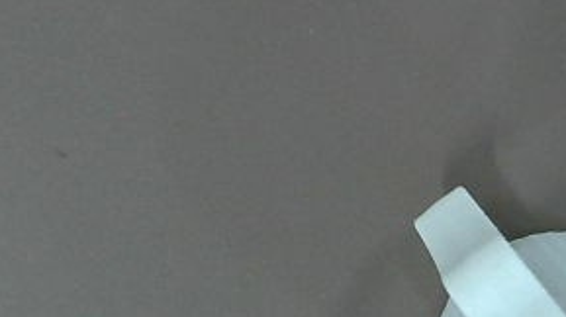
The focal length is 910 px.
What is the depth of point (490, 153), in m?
0.286
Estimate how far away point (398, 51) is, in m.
0.281
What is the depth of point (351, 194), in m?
0.286
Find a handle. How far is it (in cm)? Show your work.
Position in the image: (502, 298)
Edges: (461, 310), (522, 261)
Span in pixels = sqrt((522 - 461)^2 + (310 - 261)^2) = 78 px
Real span ≈ 1.8 cm
Distance from the camera = focal length * real span / span in pixels = 910 * 1.8 / 78 = 21.0 cm
